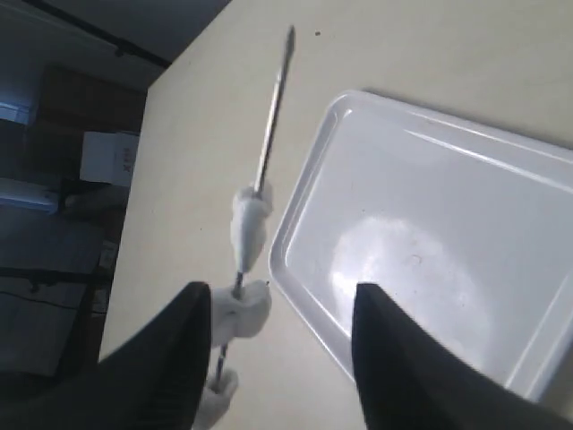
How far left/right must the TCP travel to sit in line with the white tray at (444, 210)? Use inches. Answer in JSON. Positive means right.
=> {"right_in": 4.2}
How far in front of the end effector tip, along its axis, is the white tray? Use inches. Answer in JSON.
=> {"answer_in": 6.6}
